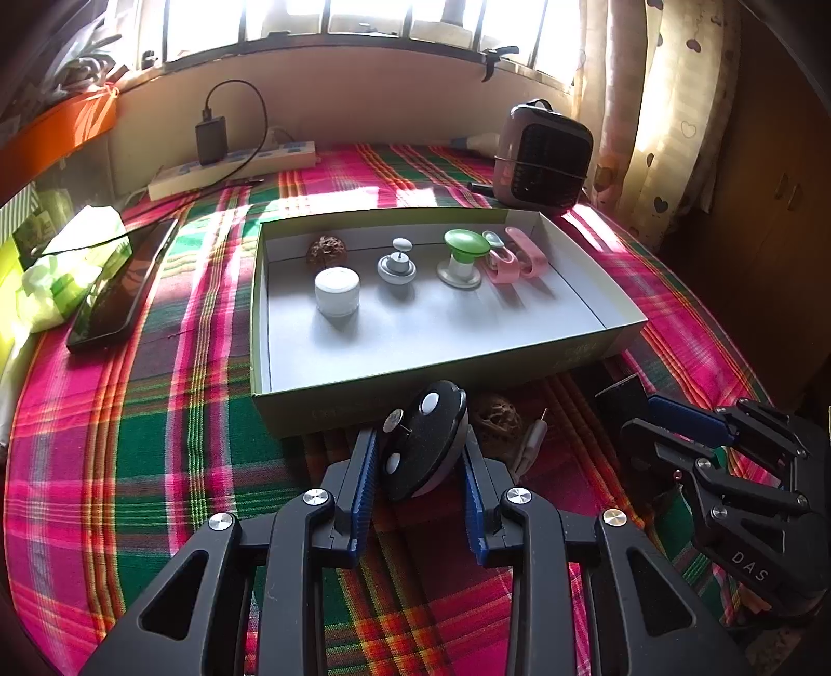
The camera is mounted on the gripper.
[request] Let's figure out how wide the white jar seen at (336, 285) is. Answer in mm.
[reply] 26
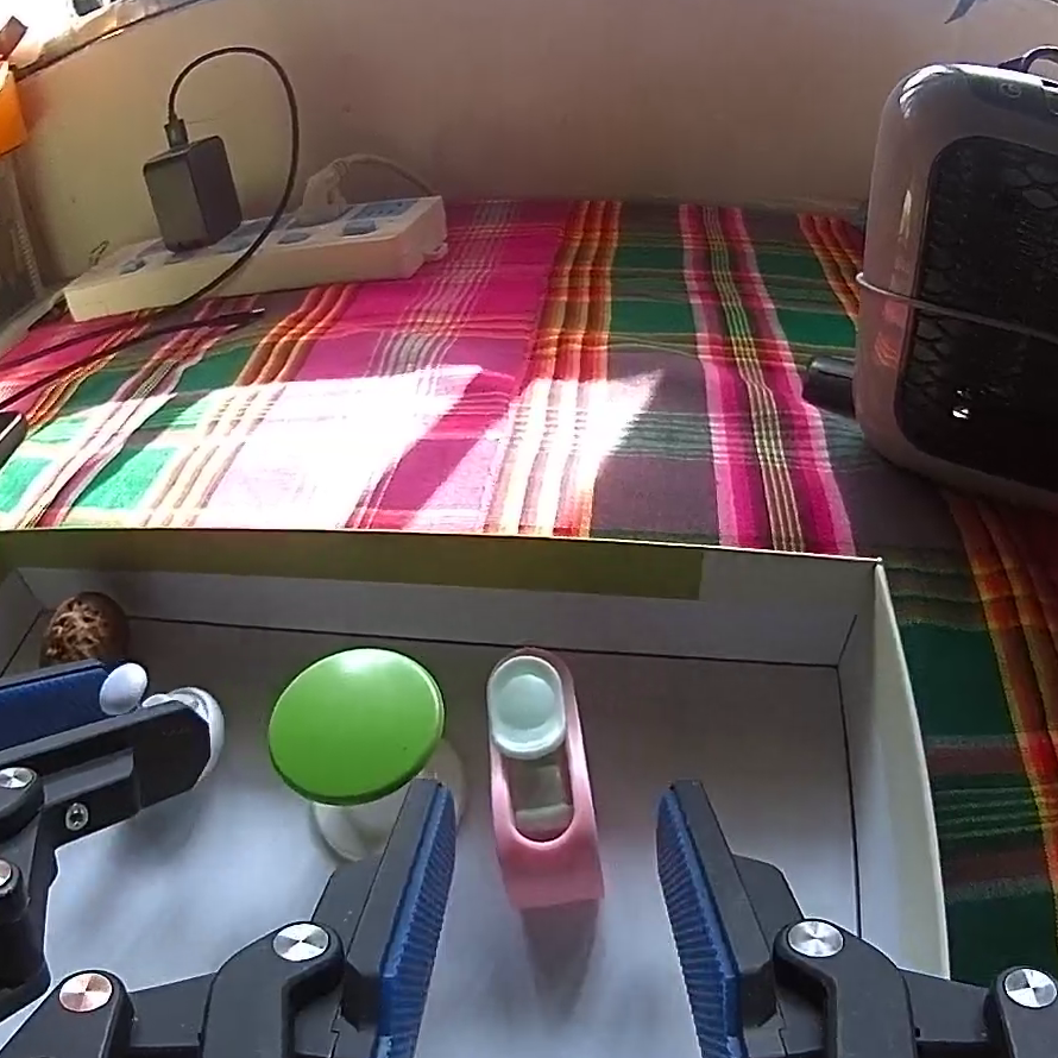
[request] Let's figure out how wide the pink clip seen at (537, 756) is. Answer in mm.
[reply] 17
